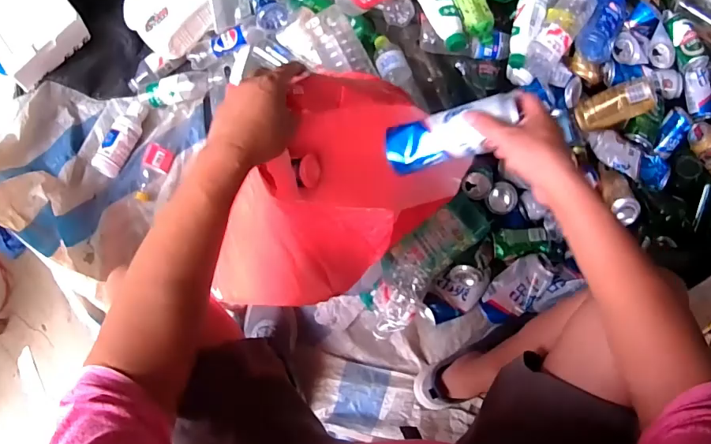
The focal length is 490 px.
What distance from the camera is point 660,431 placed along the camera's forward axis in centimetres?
32.6

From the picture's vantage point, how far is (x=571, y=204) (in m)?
0.443

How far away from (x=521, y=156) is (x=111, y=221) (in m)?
0.872

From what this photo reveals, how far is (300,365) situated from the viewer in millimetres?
907

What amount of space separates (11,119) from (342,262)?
1.004 metres

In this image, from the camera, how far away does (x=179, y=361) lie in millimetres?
399

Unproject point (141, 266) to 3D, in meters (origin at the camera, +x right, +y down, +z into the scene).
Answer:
(-0.192, 0.045, 0.409)

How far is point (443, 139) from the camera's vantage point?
0.546m

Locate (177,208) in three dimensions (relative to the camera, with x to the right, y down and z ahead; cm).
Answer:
(-15.9, -0.9, 41.6)

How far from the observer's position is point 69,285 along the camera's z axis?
861 millimetres

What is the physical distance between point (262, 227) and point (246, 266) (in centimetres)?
11.1

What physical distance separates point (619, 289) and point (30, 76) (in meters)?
1.252

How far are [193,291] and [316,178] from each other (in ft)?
1.650

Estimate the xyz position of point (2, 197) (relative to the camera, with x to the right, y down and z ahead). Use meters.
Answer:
(-0.715, -0.022, 0.797)

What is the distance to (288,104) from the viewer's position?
0.508 metres

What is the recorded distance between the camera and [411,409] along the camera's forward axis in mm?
884

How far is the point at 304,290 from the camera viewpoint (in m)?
0.717
